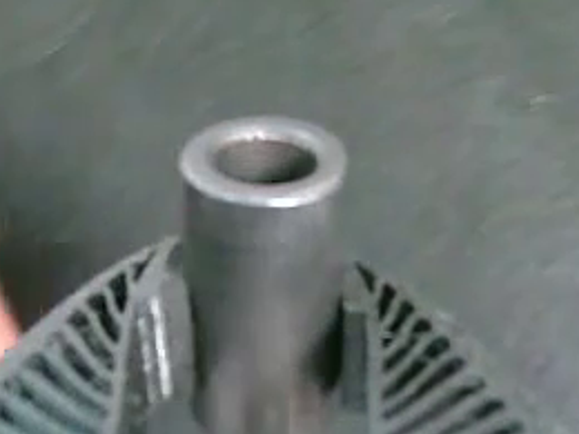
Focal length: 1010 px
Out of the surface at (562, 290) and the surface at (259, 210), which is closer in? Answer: surface at (259, 210)
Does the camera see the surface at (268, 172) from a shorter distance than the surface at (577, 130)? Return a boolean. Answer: true
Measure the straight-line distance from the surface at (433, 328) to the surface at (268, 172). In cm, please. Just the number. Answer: 2.8
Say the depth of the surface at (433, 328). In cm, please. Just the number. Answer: 11.6
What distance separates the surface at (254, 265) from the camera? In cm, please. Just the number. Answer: 11.5
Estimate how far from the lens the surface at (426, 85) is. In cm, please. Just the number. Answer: 24.8
